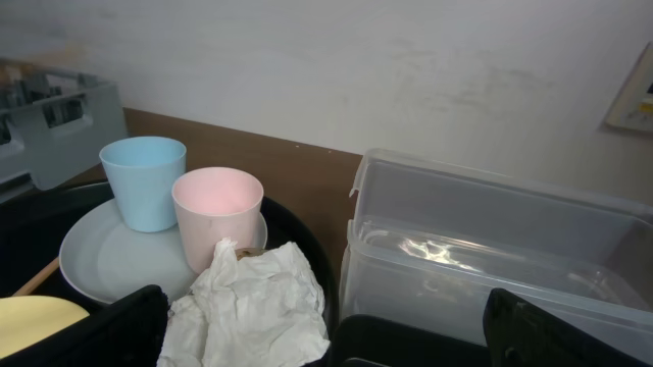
For the slowest grab of the blue cup, should the gripper parked at the right or left edge of the picture be used?
A) right
B) left
Answer:
A) right
After turning this image 90 degrees to the right, is the blue cup in the bottom or top half?
A) top
B) bottom
Answer:
A) top
